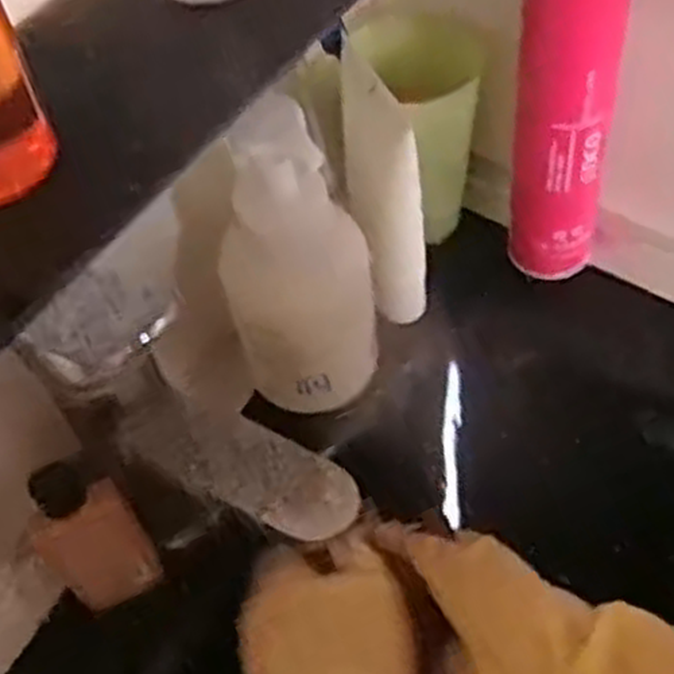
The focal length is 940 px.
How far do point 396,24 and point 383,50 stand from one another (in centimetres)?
2.1

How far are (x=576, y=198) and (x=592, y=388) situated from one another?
0.396 ft

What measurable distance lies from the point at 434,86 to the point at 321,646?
33.8 cm

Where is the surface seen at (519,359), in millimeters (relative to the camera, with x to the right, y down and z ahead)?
(116, 15, 589)

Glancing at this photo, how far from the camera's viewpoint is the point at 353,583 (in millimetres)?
421

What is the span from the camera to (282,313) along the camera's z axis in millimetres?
493

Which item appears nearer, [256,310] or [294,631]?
[294,631]

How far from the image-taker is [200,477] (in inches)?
15.97

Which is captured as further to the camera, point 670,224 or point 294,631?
point 670,224

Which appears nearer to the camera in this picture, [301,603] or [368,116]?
[301,603]

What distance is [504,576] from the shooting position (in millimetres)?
414

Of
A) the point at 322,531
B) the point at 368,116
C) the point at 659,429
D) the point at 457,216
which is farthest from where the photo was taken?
the point at 457,216

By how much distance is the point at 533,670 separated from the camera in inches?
15.04

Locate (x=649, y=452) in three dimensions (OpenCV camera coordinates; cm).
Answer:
(19.1, 7.1, 56.5)

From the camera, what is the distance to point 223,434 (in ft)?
1.784

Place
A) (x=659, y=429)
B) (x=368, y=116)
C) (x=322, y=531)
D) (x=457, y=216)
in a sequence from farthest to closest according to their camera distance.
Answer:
1. (x=457, y=216)
2. (x=659, y=429)
3. (x=368, y=116)
4. (x=322, y=531)

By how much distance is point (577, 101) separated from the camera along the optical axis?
0.476 metres

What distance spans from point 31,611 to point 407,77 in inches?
14.64

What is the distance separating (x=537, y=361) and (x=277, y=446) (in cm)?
23.8

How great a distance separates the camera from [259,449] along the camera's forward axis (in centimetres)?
40.7

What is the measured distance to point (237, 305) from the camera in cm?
49.3

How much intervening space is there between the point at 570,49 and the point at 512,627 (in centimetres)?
27.2

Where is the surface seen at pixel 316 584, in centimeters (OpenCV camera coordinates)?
(-0.9, 11.2, 42.4)
